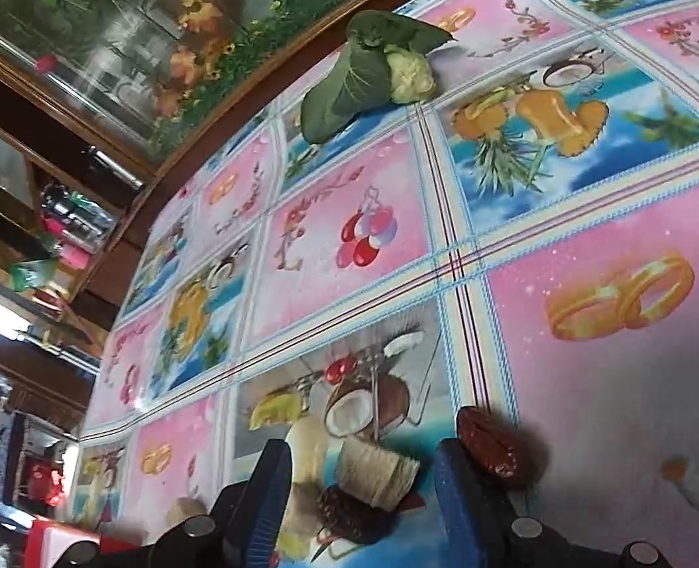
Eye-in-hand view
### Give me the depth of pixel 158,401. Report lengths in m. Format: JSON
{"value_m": 0.289}

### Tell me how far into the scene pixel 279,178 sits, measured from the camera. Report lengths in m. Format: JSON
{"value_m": 0.362}

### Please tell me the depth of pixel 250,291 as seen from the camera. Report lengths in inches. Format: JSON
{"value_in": 10.8}

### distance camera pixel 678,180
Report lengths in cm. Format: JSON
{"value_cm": 11.5}

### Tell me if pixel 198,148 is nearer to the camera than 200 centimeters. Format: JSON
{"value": true}

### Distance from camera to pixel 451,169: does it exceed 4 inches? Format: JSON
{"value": true}

